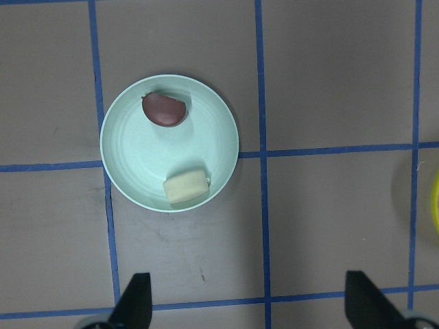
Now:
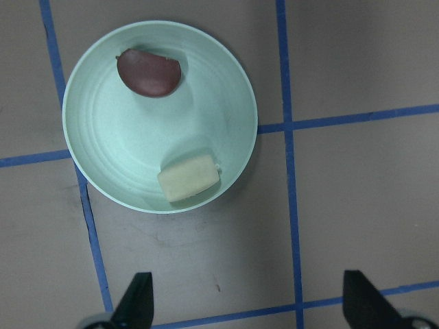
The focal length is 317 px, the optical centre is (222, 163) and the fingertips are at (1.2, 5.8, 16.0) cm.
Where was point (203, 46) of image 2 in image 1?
[203, 93]
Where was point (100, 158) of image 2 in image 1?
[123, 168]
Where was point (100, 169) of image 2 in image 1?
[122, 176]
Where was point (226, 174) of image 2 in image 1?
[214, 186]
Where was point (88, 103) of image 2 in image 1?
[119, 128]
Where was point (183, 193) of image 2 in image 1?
[180, 197]
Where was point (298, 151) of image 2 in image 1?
[270, 173]
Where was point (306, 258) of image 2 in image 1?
[275, 259]
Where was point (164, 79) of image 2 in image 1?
[173, 114]
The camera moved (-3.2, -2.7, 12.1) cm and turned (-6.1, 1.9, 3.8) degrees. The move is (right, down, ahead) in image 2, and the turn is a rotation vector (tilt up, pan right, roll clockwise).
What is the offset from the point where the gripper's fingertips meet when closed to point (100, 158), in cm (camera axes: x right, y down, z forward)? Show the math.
Same point in image 1: (123, 168)
Lens distortion: small
Corrected for the turn = (123, 168) rotated by (6.1, -1.9, -3.8) degrees = (110, 141)
Disparity in y = 141 - 158 = -17 px
Pixels from centre = 141 - 163 = -22 px
Depth = (focal length * move down - pixels from centre * move ahead) / disparity = (317 * (-2.7) - (-22) * 12.1) / (-17) = (-855.9 - (-266.2)) / (-17) = -589.7 / (-17) = 34.7 cm
Right of the camera = (x - centre x) * depth / focal length = (100 - 222) * 34.7 / 317 = -13.4 cm
Down from the camera = (y - centre y) * depth / focal length = (158 - 163) * 34.7 / 317 = -0.5 cm
From the fingertips = (right, down, depth) - fingertips = (-13.4, -0.5, 34.7) - (1.2, 5.8, 16.0) = (-14.6, -6.3, 18.7) cm
Between the fingers? no
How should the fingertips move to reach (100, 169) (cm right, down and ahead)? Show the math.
Same point in image 1: (122, 176)
Lens distortion: small
Corrected for the turn = (122, 176) rotated by (6.1, -1.9, -3.8) degrees = (110, 149)
Disparity in y = 149 - 169 = -20 px
Pixels from centre = 149 - 163 = -14 px
Depth = (focal length * move down - pixels from centre * move ahead) / disparity = (317 * (-2.7) - (-14) * 12.1) / (-20) = (-855.9 - (-169.4)) / (-20) = -686.5 / (-20) = 34.3 cm
Right of the camera = (x - centre x) * depth / focal length = (100 - 222) * 34.3 / 317 = -13.2 cm
Down from the camera = (y - centre y) * depth / focal length = (169 - 163) * 34.3 / 317 = 0.6 cm
From the fingertips = (right, down, depth) - fingertips = (-13.2, 0.6, 34.3) - (1.2, 5.8, 16.0) = (-14.4, -5.2, 18.3) cm
Between the fingers? no
